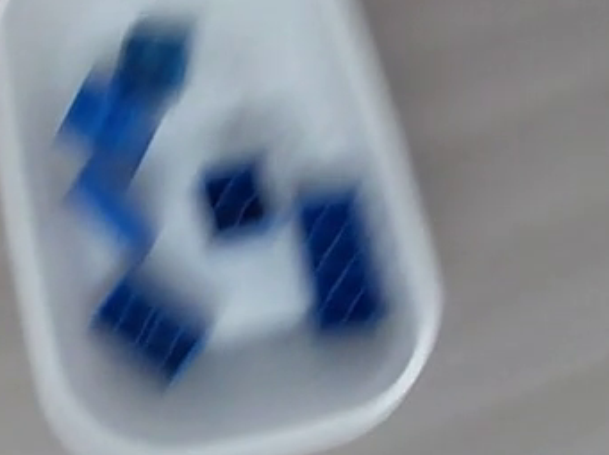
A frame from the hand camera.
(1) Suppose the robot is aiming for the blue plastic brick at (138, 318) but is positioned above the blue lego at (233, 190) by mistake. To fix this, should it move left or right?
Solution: left
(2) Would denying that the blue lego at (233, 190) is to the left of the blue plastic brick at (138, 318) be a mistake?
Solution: no
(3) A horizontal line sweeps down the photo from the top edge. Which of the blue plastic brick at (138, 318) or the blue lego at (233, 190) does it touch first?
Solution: the blue lego
